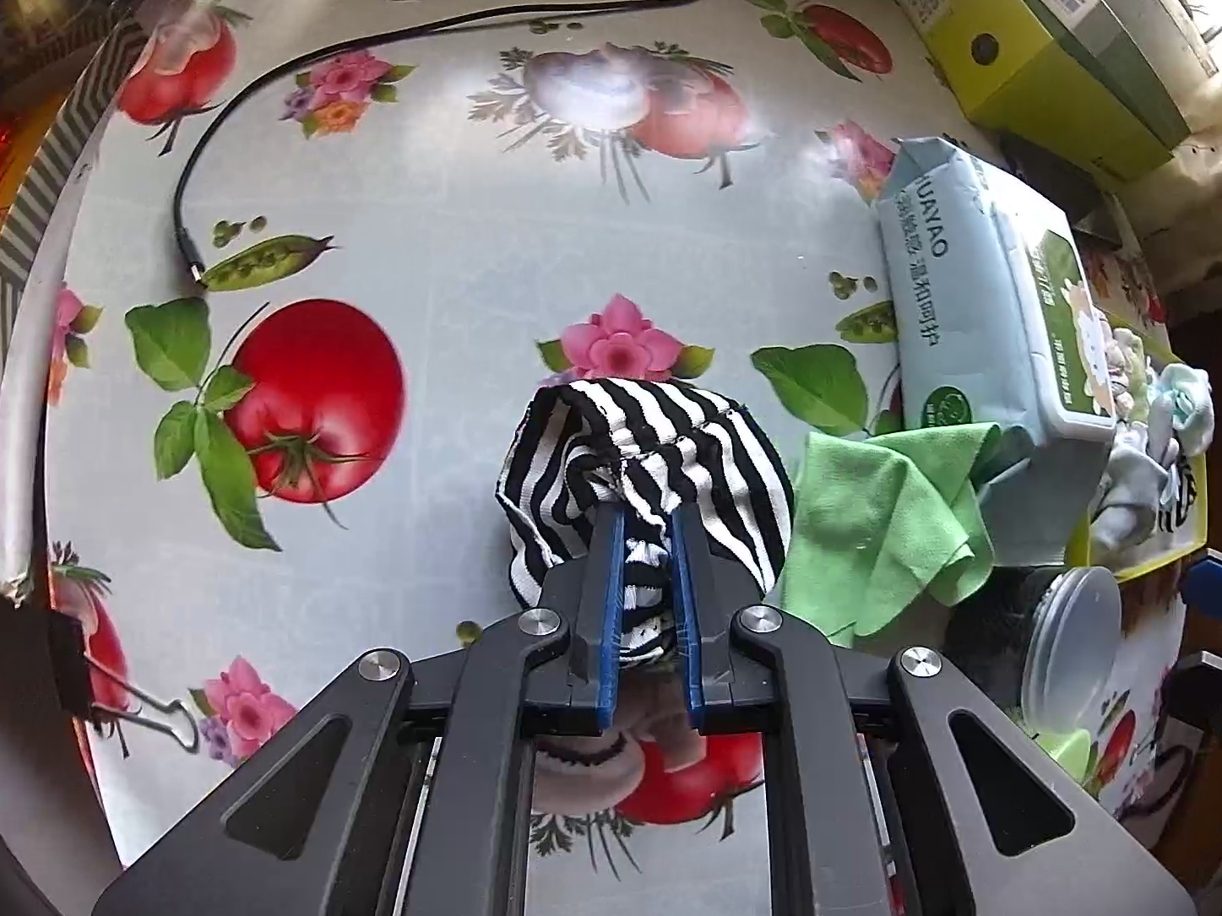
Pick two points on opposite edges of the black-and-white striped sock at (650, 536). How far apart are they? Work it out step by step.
Real size ≈ 6.6 cm
Edge pixels: (625, 380), (669, 649)
Size in the image = sqrt((669 - 625)^2 + (649 - 380)^2) = 273 px
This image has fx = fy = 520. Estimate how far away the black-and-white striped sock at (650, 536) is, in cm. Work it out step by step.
Depth = focal length * real size / size in the image = 520 * 6.6 / 273 = 12.6 cm
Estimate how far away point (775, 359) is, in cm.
18.5
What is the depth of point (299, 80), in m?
0.164
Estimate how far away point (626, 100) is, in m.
0.199
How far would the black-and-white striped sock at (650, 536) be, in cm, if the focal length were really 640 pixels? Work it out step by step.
Depth = focal length * real size / size in the image = 640 * 6.6 / 273 = 15.5 cm
